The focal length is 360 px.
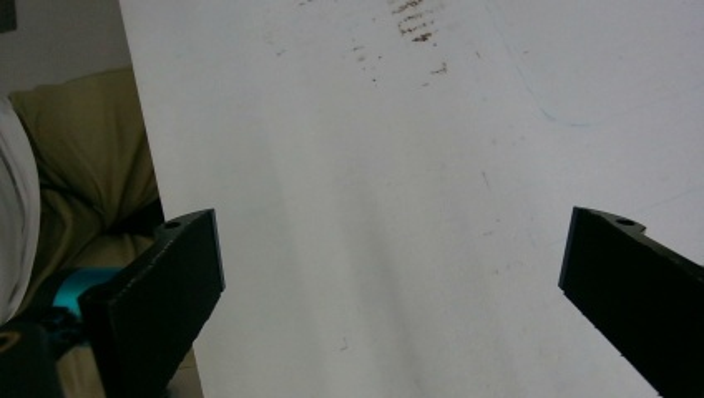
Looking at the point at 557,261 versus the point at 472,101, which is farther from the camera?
the point at 472,101

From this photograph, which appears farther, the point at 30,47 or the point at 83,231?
the point at 30,47

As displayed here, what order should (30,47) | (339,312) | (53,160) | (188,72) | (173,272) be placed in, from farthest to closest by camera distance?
(30,47) > (53,160) > (188,72) > (339,312) > (173,272)

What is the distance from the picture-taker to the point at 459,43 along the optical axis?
11.39 inches

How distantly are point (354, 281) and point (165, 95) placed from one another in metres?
0.21

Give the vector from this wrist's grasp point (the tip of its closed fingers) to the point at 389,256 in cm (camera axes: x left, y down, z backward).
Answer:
(-1.8, 3.1, -13.7)

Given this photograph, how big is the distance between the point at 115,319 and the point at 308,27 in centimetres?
29.2

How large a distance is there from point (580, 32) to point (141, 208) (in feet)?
1.74

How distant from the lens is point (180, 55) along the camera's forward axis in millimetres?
300

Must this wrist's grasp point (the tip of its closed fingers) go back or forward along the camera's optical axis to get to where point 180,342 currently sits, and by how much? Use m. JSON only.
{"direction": "back", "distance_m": 0.036}

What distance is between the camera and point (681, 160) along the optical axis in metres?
0.26

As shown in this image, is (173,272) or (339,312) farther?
(339,312)

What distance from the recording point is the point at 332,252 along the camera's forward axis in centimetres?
25.2

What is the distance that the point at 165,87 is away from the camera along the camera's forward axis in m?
0.29

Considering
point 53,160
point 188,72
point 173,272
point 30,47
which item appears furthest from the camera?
point 30,47

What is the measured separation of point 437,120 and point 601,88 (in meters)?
0.13

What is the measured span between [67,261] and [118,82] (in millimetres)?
214

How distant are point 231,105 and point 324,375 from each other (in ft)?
0.69

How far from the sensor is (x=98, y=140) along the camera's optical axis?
41.1 cm

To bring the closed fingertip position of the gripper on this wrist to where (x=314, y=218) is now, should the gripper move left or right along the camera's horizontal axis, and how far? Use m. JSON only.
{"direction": "left", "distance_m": 0.035}

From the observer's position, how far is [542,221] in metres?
0.25

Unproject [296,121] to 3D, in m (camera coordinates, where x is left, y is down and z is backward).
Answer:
(0.042, -0.060, -0.279)

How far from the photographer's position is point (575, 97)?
0.27 metres

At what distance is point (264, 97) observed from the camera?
0.938 feet

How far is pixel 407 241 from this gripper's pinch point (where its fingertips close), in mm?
144

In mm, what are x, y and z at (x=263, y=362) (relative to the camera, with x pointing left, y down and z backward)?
(57, 107, -235)

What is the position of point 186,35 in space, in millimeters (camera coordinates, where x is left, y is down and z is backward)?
(139, -140, -304)
